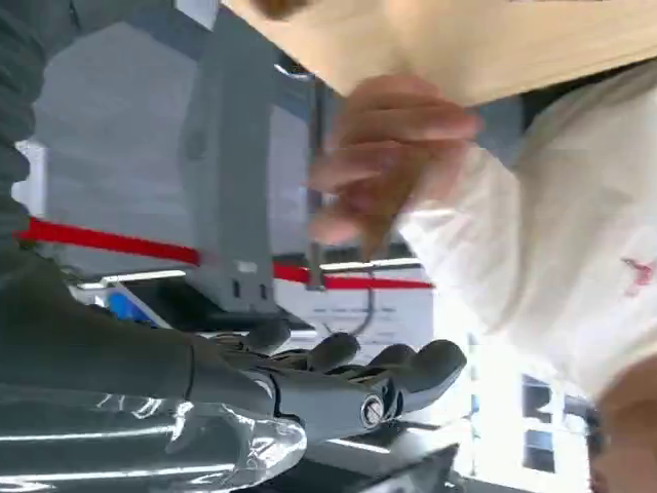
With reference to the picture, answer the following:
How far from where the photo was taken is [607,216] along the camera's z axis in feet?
1.809

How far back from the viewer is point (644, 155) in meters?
0.543

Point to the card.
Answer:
(395,203)

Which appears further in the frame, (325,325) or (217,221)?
(325,325)

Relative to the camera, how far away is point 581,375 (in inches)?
23.38

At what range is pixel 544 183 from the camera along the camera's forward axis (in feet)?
1.979

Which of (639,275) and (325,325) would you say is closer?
(639,275)

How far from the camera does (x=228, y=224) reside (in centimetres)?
117.0

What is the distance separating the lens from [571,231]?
56.9cm

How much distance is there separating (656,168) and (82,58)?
1862 millimetres

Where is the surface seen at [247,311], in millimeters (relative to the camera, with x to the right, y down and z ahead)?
(-210, 170, 1154)

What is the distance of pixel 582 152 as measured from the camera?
0.581 m

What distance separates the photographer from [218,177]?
46.03 inches

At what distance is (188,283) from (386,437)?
439.6 centimetres

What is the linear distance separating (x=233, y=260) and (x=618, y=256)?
86.3 cm

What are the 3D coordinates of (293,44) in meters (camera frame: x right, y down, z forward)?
(-0.033, -0.188, 0.413)

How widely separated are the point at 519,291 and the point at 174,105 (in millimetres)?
1890
